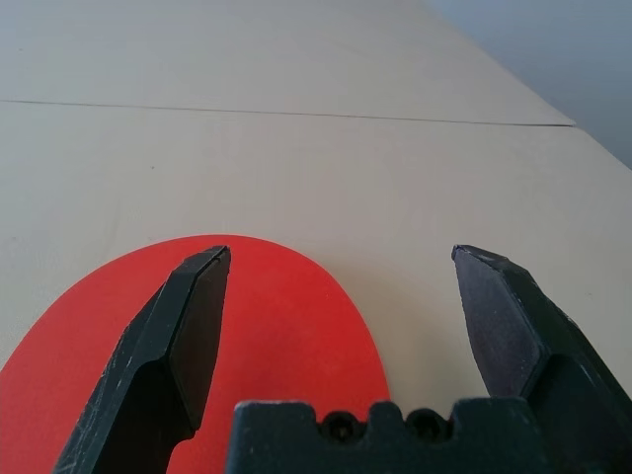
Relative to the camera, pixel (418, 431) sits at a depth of 6.1 cm.
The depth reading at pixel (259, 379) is 14.7 cm.
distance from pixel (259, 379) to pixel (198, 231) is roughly 10.4 cm
